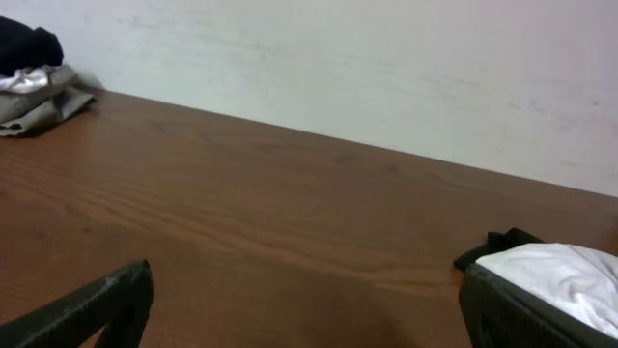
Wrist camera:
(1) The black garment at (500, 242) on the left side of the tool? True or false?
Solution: False
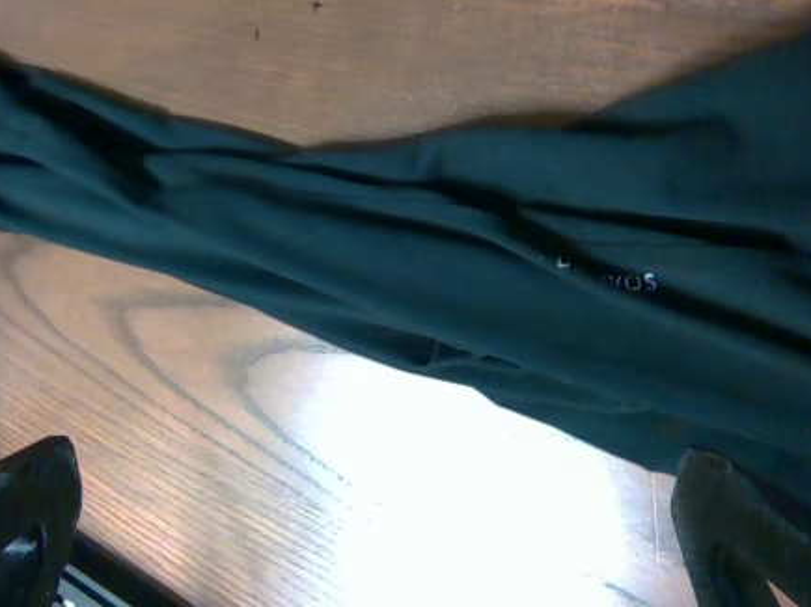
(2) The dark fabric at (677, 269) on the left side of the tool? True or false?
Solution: False
